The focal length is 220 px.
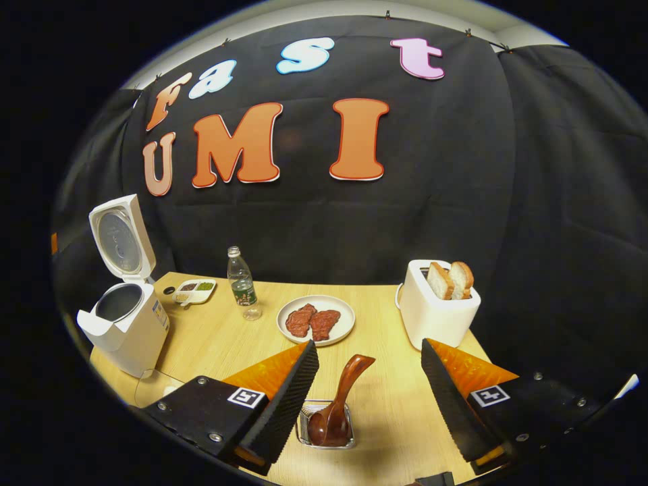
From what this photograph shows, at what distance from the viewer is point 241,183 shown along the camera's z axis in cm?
67.5

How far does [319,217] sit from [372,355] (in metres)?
0.482

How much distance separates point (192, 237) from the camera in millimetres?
772

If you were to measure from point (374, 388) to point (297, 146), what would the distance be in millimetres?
731

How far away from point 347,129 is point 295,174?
8.78 inches

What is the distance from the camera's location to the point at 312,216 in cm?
69.4

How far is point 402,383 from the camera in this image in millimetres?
314

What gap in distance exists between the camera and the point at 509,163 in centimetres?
51.8

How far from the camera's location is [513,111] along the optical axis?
42.7cm

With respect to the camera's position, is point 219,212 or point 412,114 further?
point 219,212

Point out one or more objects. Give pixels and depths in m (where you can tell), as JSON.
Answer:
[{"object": "wooden spoon", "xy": [339, 398]}, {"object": "small dish", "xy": [194, 290], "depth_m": 0.691}, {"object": "chopstick holder", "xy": [326, 426]}, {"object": "bottle", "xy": [241, 283], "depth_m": 0.519}, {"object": "toaster", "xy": [437, 310], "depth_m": 0.339}]

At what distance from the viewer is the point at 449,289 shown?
0.345 meters

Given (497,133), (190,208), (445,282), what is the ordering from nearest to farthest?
(445,282) < (497,133) < (190,208)

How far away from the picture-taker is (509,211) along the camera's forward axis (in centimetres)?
57.1

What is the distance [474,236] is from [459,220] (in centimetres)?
10.1

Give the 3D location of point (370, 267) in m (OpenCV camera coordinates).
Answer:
(0.162, 0.098, 0.739)

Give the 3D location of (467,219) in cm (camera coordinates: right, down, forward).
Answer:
(49.0, -9.9, 62.8)

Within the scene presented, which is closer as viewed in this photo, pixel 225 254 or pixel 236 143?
pixel 236 143
